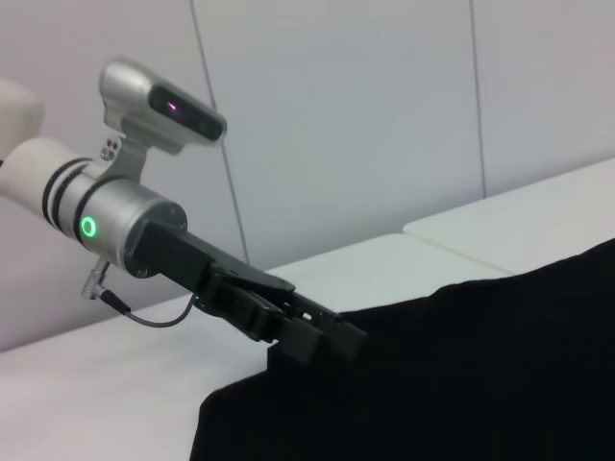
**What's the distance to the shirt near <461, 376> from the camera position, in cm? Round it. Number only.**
45

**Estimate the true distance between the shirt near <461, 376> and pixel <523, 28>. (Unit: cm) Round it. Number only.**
65

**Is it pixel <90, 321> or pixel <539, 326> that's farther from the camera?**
pixel <90, 321>

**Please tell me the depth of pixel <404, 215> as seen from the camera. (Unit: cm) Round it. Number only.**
92

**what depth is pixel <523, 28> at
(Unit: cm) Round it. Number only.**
90

